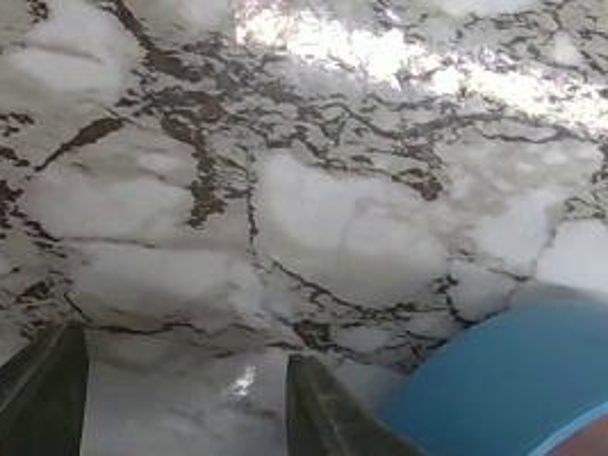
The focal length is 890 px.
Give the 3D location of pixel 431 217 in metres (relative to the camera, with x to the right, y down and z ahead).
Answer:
(0.023, -0.002, 0.164)

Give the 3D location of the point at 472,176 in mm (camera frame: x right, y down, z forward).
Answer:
(30, -9, 165)

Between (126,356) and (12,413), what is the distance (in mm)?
56

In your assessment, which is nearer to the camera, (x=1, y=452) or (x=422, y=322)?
(x=1, y=452)

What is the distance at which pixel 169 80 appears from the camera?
14.3cm

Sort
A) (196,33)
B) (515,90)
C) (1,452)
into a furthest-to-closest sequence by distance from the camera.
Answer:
(515,90)
(196,33)
(1,452)

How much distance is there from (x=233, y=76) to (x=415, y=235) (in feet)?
0.147

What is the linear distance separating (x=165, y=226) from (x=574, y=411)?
2.77 inches

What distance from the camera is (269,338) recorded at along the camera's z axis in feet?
0.528

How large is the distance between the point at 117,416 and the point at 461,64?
0.086 metres

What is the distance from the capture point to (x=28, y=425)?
0.336 feet

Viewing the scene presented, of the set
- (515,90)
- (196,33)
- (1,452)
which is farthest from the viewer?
(515,90)

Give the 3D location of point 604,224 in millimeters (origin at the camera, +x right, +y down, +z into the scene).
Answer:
(57, 0, 176)

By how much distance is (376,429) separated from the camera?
0.360 feet

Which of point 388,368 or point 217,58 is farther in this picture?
point 388,368

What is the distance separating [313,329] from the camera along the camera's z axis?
6.41 inches

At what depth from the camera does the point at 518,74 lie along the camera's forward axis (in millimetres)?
162

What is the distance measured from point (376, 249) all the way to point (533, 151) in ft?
0.111

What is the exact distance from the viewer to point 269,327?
160 mm

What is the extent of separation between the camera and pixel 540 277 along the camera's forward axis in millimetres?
175

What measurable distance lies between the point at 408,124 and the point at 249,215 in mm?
32

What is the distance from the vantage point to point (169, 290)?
0.152m

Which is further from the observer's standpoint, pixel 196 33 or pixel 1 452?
pixel 196 33
